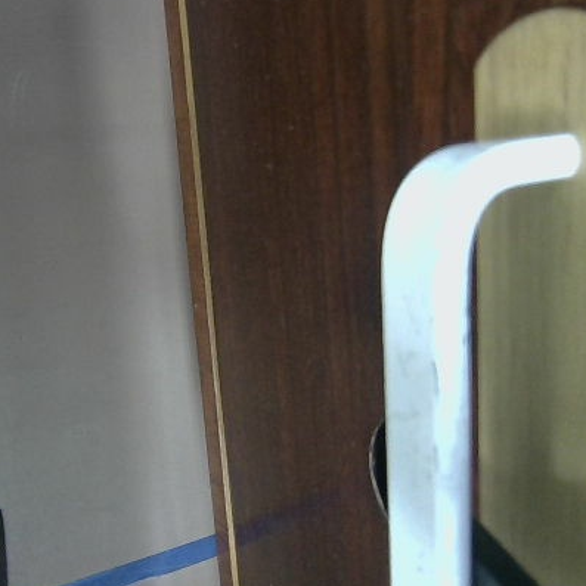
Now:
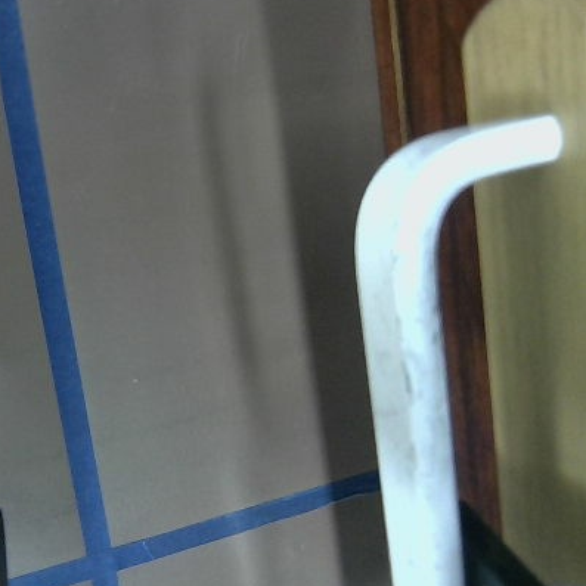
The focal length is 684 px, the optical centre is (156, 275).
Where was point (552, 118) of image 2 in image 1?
moved
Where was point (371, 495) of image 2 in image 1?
[165, 577]
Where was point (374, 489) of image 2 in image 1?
[173, 569]
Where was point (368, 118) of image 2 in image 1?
[165, 173]
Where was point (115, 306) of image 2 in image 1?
out of view
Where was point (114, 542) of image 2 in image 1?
out of view
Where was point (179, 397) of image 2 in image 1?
out of view
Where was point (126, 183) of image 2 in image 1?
out of view
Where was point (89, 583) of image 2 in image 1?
out of view
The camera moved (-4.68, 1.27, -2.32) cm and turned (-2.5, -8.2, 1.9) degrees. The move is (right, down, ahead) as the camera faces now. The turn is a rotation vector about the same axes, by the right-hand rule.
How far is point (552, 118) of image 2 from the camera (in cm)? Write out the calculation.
In image 1: it moved, so can't triangulate
Estimated depth ≈ 13.7 cm
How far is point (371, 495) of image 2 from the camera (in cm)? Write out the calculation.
In image 1: (165, 577)
Lens distortion: small
With the camera's turn undone = (165, 577) rotated by (2.5, 8.2, -1.9) degrees = (272, 544)
Parallax in x = 272 - 371 = -99 px
Pixels from centre = 272 - 156 = 116 px
Depth = (focal length × move right - pixels from centre × move ahead) / parallax = (684 × (-4.68) - 116 × (-2.32)) / (-99) = (-3201.12 - (-269.12)) / (-99) = -2932 / (-99) = 29.6 cm
